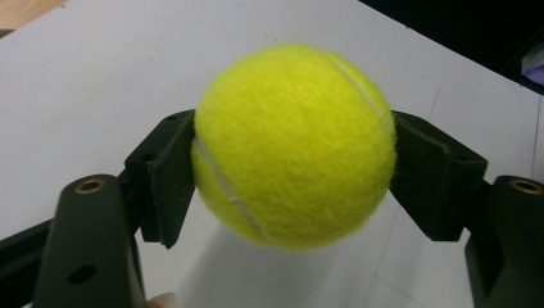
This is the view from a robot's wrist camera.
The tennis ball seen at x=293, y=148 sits 8.2 centimetres from the camera.
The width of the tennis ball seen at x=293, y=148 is 6.9 centimetres.
